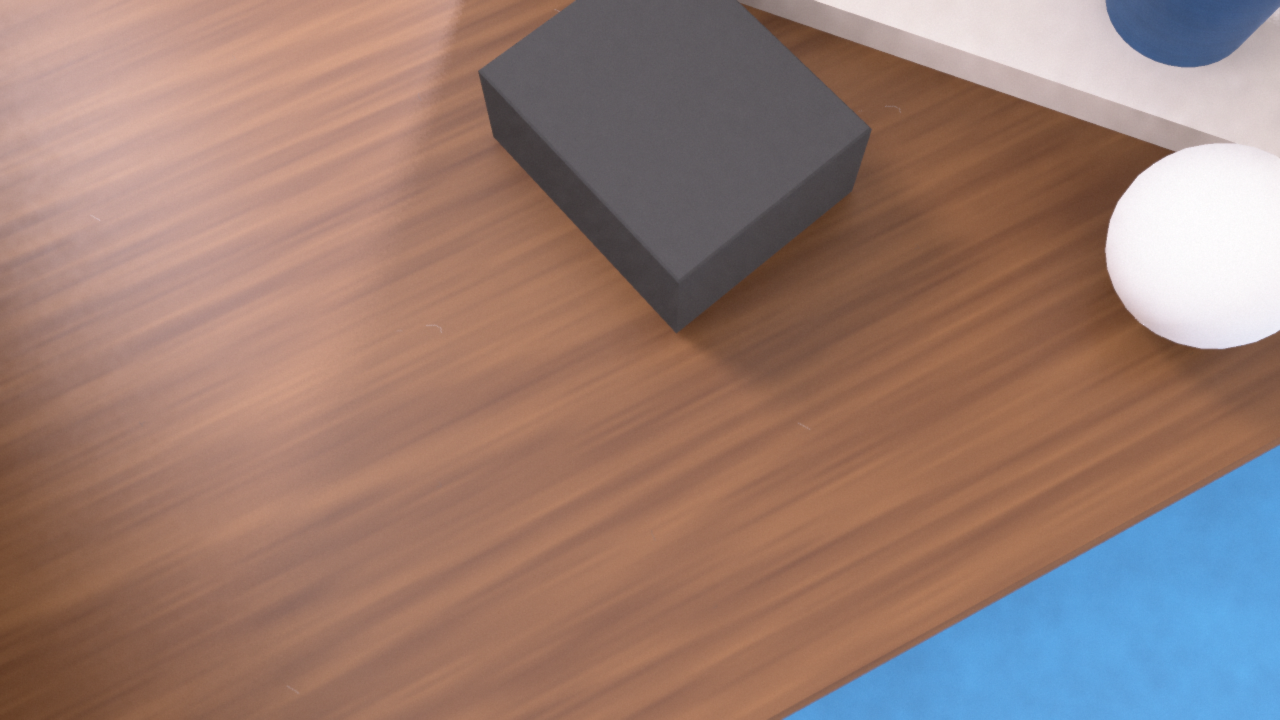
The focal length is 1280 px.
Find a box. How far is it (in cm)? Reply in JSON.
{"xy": [674, 139], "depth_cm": 42.0}
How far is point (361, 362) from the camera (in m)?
0.443
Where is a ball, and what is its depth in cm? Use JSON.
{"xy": [1201, 246], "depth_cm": 39.0}
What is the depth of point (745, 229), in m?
0.409
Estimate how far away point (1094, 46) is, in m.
0.464
